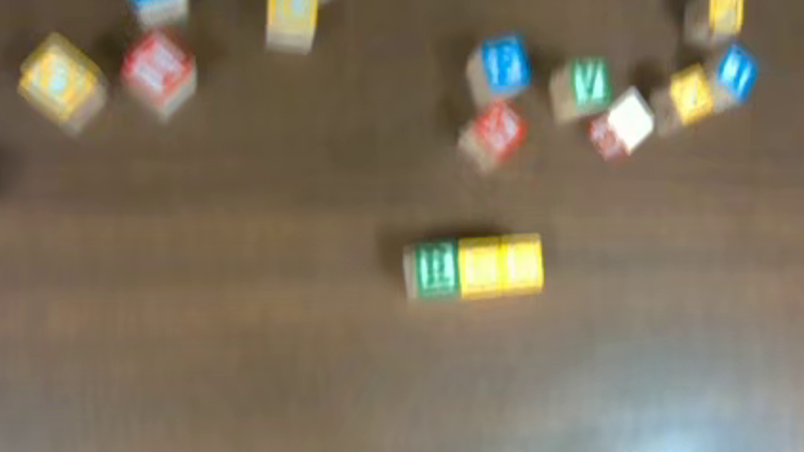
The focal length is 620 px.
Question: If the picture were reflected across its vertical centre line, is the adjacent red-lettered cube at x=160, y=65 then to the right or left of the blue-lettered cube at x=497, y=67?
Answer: Right

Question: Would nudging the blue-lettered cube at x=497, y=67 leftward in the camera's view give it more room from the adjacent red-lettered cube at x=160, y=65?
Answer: No

